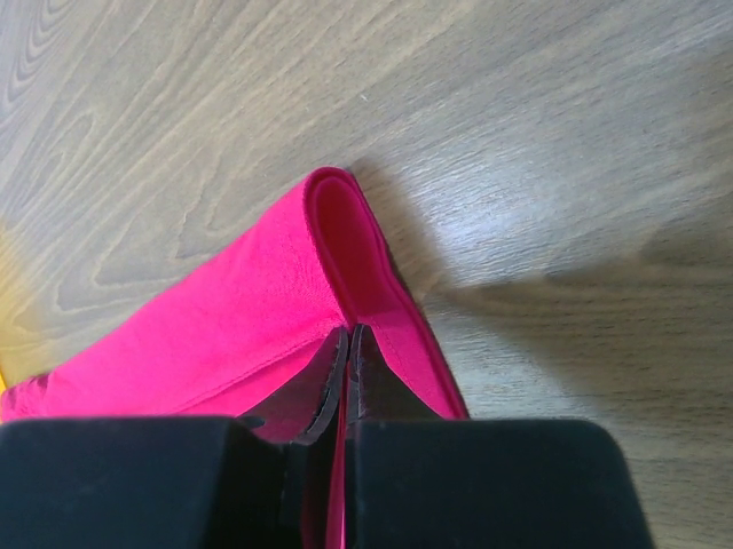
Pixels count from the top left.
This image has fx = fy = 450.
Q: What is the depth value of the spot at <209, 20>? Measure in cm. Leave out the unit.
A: 19.8
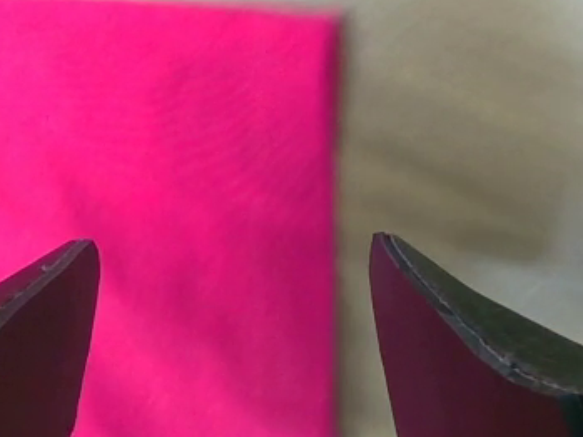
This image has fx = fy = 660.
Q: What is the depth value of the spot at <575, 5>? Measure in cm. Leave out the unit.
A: 15.0
